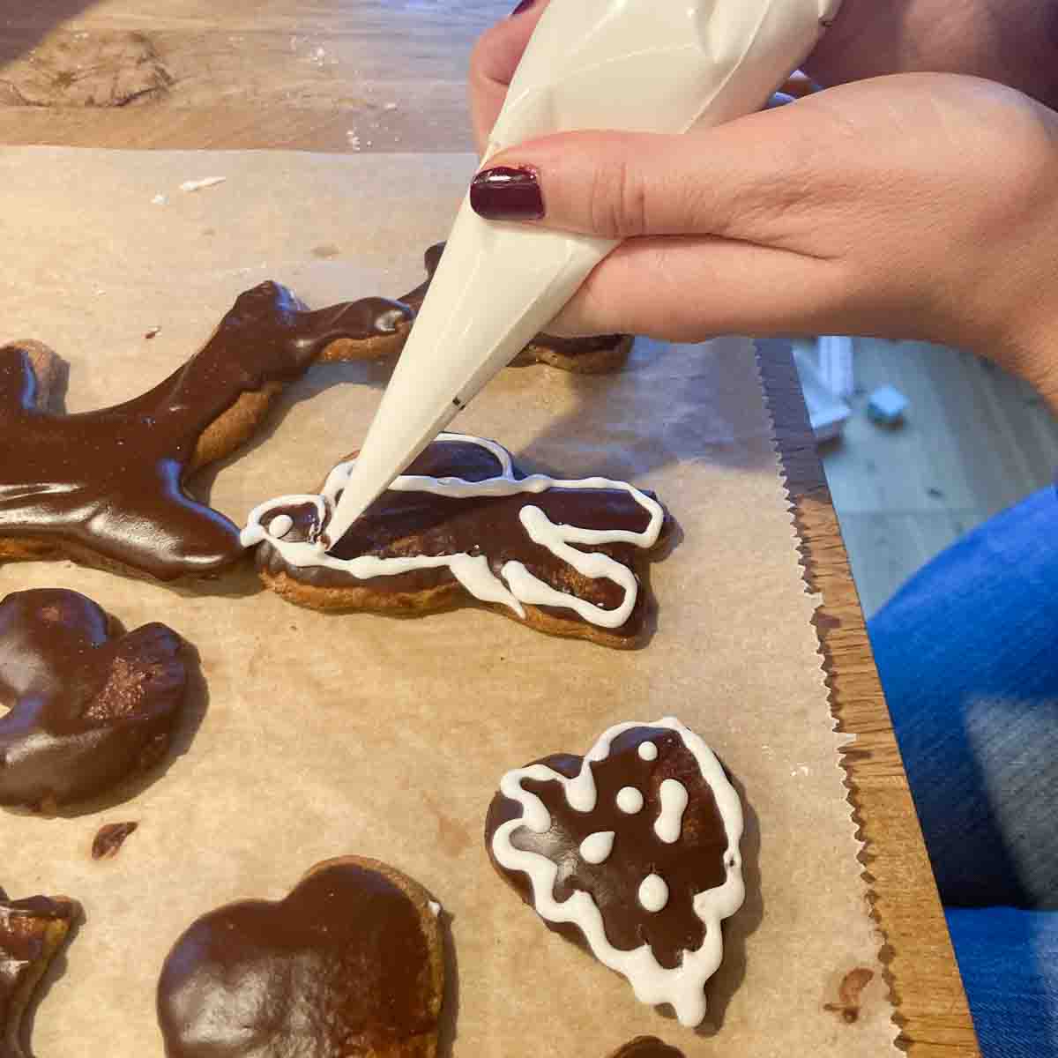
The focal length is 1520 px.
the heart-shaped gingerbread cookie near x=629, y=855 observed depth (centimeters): 31
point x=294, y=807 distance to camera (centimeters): 32
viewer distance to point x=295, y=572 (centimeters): 34
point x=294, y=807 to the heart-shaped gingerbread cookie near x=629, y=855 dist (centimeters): 7
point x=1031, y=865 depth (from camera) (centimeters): 37
